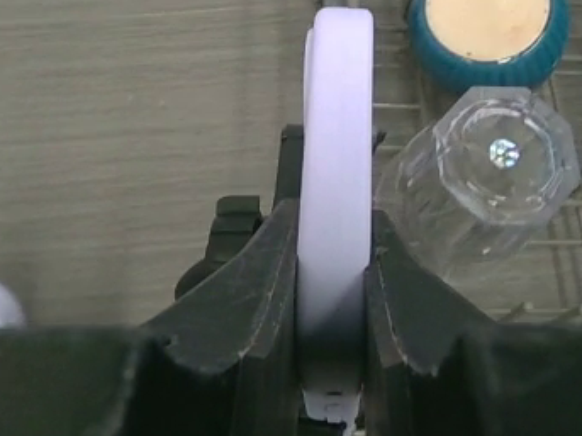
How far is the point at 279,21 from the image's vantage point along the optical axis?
1.482 ft

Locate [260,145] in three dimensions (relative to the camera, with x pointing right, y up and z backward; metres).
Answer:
(-0.019, 0.046, -0.421)

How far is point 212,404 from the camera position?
51 mm

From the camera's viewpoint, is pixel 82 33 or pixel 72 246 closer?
pixel 72 246

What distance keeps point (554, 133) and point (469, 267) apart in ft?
0.30

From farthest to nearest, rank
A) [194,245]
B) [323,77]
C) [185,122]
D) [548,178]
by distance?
[185,122] > [194,245] > [548,178] > [323,77]

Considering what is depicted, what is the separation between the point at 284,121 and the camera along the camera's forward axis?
0.43 metres

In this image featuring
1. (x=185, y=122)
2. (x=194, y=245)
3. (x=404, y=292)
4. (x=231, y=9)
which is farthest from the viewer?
(x=231, y=9)

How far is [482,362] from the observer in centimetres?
3.3

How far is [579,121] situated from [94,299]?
1.055 ft

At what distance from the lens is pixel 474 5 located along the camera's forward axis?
0.32 metres

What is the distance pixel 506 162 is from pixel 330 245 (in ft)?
0.64

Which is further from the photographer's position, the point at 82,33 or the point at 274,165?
the point at 82,33

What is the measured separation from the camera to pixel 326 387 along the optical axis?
0.11 m

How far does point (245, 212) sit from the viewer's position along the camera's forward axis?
0.19 m

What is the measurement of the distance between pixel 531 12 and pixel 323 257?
26.0 cm

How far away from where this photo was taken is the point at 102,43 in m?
0.45

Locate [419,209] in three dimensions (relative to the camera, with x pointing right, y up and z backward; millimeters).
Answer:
(61, 4, -310)

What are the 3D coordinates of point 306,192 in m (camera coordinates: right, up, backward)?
(0.003, 0.004, -0.112)

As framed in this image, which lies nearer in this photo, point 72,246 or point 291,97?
point 72,246

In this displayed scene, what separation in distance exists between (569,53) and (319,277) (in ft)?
1.32

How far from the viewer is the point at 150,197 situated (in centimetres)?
40.9

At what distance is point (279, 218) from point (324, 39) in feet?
0.12
